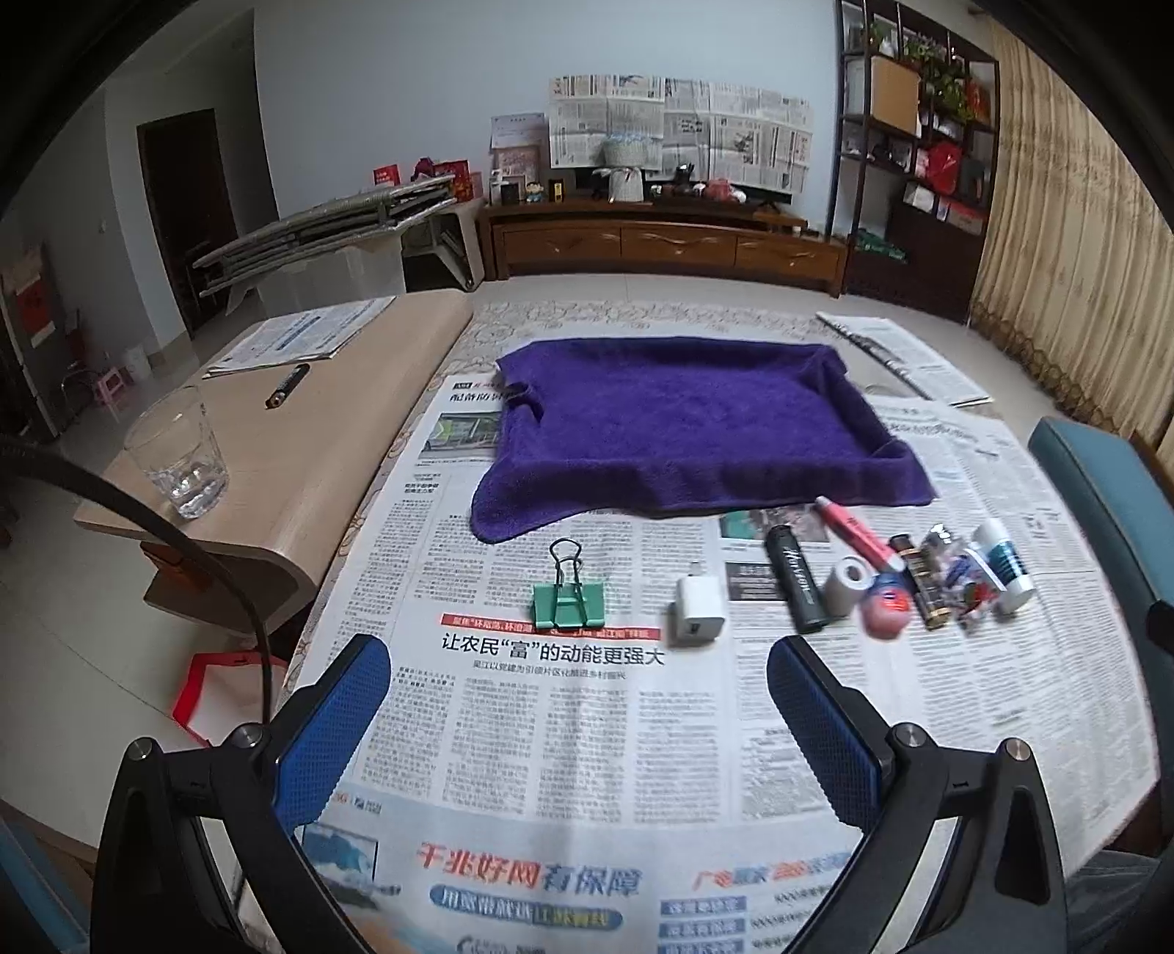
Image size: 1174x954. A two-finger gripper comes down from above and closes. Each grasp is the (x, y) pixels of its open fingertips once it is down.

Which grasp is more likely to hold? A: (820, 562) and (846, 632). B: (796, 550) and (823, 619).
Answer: A

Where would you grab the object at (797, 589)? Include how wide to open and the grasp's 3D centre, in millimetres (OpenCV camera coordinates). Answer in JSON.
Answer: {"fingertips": [[757, 548], [870, 591]], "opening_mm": 88, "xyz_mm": [158, 40, 273]}

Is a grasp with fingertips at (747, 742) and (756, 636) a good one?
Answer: No

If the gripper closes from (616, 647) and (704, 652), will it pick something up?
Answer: No

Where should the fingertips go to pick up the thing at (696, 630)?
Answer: [[656, 613], [733, 615]]

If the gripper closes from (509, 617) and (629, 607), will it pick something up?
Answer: Yes

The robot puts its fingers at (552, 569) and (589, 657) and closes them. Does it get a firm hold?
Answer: No

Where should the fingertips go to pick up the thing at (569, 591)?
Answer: [[519, 609], [619, 604]]

